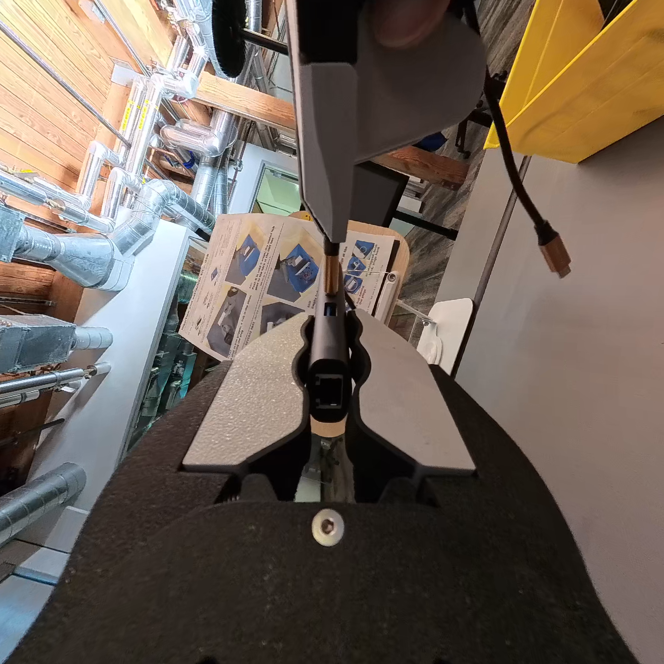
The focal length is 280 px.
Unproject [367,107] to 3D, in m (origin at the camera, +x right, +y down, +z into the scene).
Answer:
(0.011, -0.069, 0.086)

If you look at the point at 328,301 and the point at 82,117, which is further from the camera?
the point at 82,117

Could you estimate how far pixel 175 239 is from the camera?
2655 millimetres

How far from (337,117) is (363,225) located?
0.379 meters

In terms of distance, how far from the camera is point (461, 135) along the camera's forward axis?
285.6 cm

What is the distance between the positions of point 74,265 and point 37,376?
0.844 meters

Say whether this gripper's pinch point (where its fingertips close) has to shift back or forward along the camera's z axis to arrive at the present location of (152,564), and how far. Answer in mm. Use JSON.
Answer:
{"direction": "back", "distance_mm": 100}

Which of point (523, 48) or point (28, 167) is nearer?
point (523, 48)

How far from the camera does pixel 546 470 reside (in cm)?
23.4

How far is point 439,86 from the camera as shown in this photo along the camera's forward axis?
0.281 ft

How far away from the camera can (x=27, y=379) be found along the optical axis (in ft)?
6.322

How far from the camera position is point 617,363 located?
0.676 feet

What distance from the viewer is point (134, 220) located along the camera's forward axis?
241.7cm

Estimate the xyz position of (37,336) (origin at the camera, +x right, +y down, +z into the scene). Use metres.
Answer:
(-2.012, 0.030, 1.901)

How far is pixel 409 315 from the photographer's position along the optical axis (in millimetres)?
3152

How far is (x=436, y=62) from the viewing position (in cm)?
8.2

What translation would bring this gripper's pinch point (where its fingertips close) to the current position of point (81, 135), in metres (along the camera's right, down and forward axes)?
(-2.221, -1.737, 2.330)

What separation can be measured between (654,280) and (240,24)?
2301 millimetres

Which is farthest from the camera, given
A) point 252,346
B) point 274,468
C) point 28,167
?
point 28,167

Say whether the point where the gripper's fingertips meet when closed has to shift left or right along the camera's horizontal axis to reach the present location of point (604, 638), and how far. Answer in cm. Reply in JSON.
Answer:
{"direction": "right", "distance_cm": 4.1}

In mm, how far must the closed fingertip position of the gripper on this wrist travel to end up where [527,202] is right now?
124

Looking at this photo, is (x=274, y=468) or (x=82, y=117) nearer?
(x=274, y=468)

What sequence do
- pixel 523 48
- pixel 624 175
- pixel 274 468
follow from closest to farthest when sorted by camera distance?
pixel 274 468 < pixel 624 175 < pixel 523 48

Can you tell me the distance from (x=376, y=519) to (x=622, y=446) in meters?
0.235

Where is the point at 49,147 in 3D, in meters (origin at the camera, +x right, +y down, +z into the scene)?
(-2.291, -1.492, 2.257)

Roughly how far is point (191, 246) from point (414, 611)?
3.287m

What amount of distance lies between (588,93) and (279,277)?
1.324 feet
